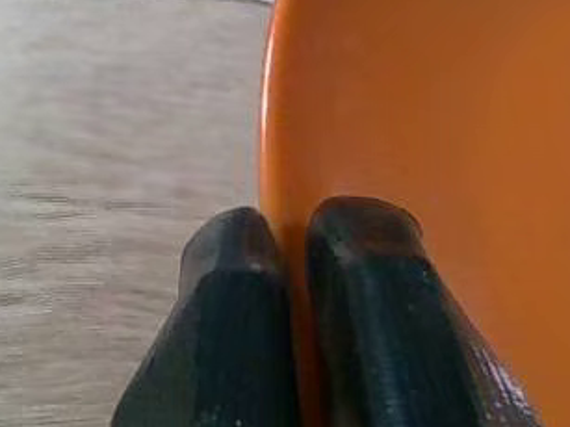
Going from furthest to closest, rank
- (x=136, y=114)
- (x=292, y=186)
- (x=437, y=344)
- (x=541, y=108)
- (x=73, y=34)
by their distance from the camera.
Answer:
(x=73, y=34) → (x=136, y=114) → (x=541, y=108) → (x=292, y=186) → (x=437, y=344)

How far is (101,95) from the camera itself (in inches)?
11.80

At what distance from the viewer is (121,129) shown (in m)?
0.283

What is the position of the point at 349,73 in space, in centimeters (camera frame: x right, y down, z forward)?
(1.0, -2.1, 11.4)

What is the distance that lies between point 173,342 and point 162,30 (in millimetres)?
316

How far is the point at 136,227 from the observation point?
0.236m

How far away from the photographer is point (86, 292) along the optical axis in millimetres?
208

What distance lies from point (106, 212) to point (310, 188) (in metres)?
0.151

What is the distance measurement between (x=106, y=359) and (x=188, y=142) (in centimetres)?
11.5

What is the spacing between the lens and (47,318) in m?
0.198

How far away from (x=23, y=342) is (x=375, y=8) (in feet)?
0.406

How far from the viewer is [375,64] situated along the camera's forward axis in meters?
0.119

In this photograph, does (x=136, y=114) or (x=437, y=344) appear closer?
(x=437, y=344)

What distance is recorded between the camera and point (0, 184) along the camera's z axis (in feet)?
0.787

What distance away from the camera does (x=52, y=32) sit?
0.340 metres

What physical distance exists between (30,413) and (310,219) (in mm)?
112

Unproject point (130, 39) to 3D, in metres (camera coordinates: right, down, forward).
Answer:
(-0.073, -0.082, 0.350)

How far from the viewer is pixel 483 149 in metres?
0.127

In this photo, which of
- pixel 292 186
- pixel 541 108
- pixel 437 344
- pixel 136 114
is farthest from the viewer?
pixel 136 114

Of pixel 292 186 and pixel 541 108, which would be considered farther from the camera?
pixel 541 108

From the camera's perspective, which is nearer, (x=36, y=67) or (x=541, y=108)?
(x=541, y=108)

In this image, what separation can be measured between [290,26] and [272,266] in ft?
0.135

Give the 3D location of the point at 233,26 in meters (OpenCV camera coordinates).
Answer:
(-0.028, -0.098, 0.392)
